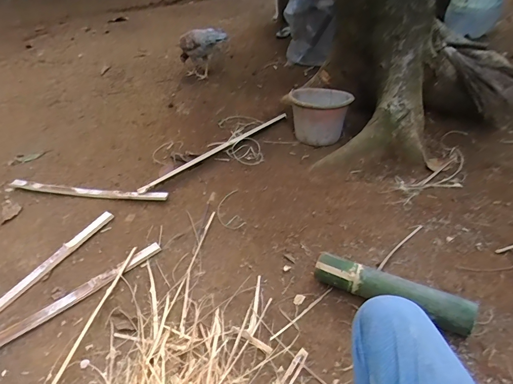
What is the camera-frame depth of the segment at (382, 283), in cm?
86.7
